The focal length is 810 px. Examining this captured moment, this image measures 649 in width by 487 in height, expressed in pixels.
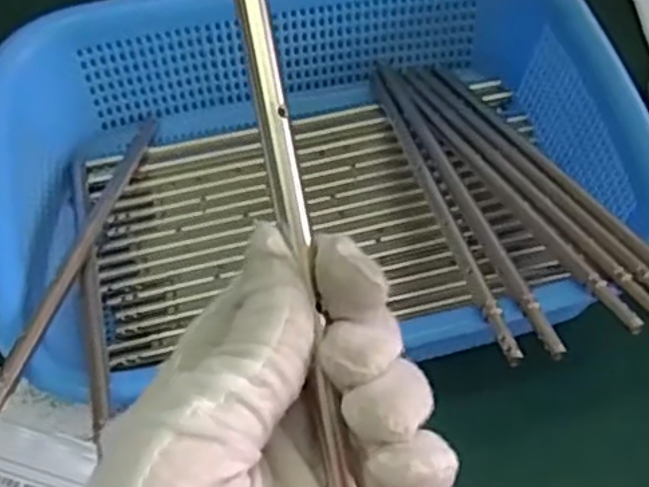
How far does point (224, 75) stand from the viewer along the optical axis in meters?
0.45

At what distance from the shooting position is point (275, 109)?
0.625ft

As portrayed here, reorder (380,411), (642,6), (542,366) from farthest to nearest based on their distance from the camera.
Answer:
(642,6) → (542,366) → (380,411)

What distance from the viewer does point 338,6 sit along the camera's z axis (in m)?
0.43

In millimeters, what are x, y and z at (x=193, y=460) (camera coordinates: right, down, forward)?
(-25, 42, 157)

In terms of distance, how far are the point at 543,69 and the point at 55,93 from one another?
0.804 feet

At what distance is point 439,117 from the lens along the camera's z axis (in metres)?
0.41

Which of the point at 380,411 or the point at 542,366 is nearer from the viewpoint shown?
the point at 380,411

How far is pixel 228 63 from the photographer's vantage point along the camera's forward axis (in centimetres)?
44.6

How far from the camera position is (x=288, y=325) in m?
0.18

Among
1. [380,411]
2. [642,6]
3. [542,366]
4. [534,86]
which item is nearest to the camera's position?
[380,411]

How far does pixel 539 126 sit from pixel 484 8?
6.9cm

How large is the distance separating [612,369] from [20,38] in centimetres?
31.3

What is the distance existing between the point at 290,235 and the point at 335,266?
0.052 feet

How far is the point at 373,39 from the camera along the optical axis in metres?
0.45

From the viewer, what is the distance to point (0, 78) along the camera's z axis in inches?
14.98

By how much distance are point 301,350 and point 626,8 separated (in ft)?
1.35

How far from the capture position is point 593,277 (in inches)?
12.17

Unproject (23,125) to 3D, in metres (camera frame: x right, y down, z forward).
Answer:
(-0.136, -0.053, 0.384)

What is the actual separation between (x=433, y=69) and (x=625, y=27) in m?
0.13

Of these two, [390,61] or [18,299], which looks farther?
[390,61]

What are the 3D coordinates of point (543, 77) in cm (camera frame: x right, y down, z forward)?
(11.6, -8.7, 43.0)

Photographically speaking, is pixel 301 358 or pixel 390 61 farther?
pixel 390 61
